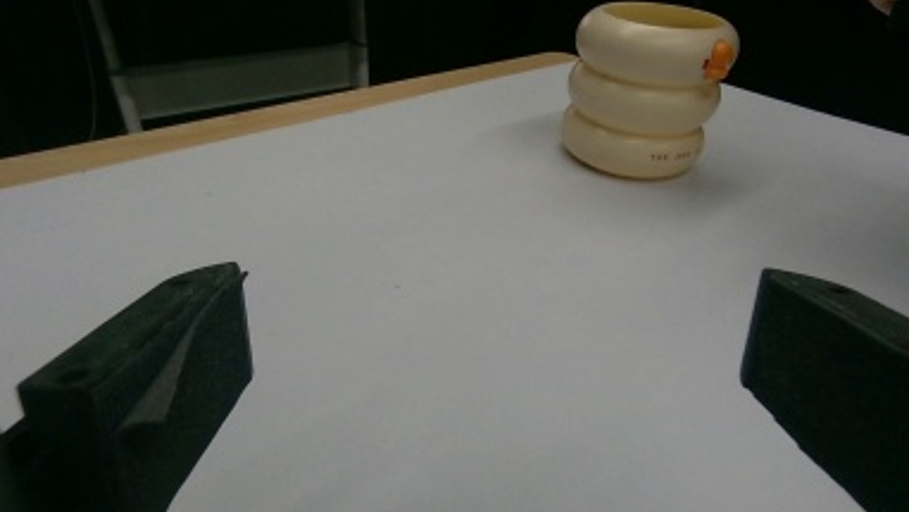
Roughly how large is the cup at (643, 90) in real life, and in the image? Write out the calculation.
Physical size ≈ 9.6 cm
Edge pixels: (569, 78), (717, 102)
Size in the image = √((717 - 569)² + (102 - 78)²) = 150 px
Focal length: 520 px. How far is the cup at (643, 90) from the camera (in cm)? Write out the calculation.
Depth = focal length × physical size / size in the image = 520 × 9.6 / 150 = 33.3 cm
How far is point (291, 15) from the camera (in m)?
1.616
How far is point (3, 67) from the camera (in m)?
1.274
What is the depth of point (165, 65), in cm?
147.6
